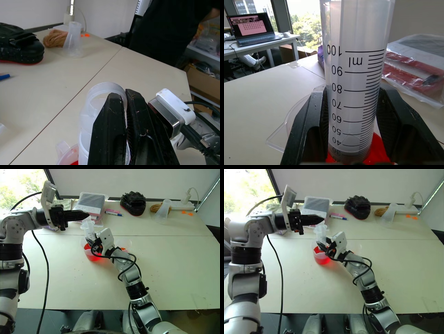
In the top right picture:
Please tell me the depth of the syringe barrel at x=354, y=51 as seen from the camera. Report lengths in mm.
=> 63
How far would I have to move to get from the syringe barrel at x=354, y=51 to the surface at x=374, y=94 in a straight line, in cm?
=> 2.8
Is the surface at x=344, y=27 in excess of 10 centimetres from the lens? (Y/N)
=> N.
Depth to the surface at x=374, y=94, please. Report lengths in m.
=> 0.075
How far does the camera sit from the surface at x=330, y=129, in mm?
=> 88
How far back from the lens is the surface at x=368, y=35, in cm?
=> 6.1
